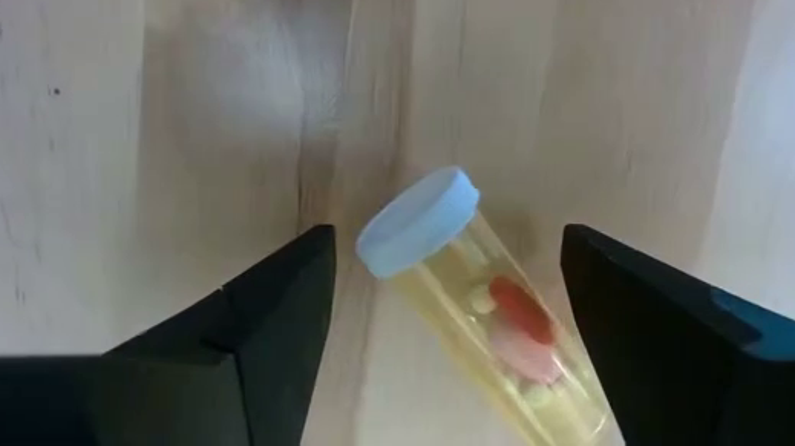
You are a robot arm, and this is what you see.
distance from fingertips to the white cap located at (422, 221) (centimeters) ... 1.4
